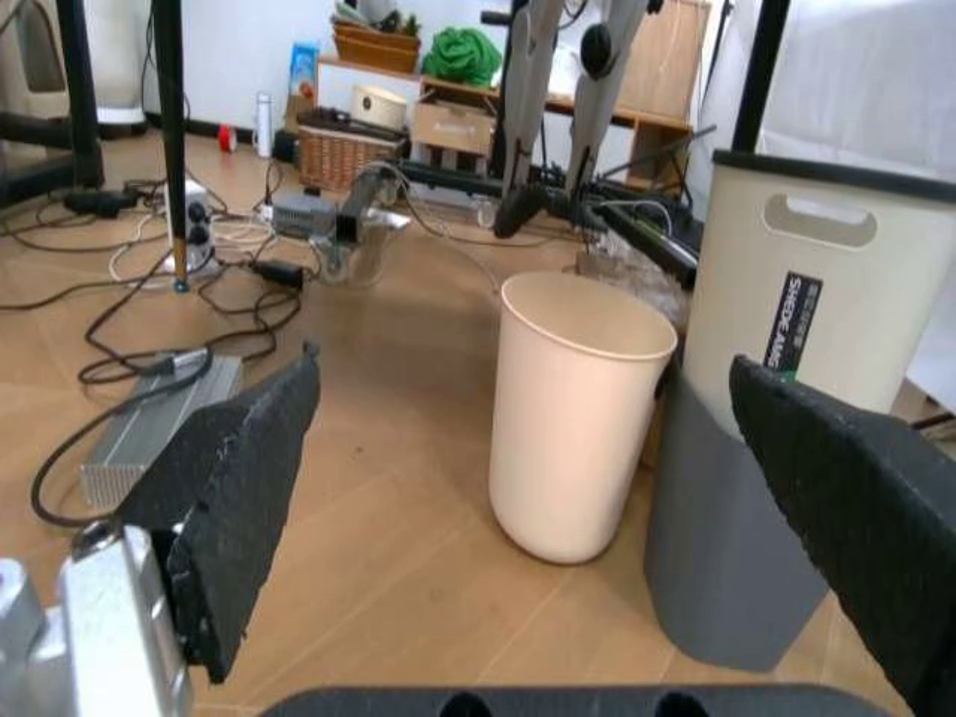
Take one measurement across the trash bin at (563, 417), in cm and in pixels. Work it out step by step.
Real span ≈ 18.8 cm
Endpoints: (495, 413), (647, 424)
Apparent span = sqrt((647 - 495)^2 + (424 - 413)^2) = 152 px
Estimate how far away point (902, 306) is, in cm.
40.7
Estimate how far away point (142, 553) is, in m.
0.065
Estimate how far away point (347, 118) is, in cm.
198.4
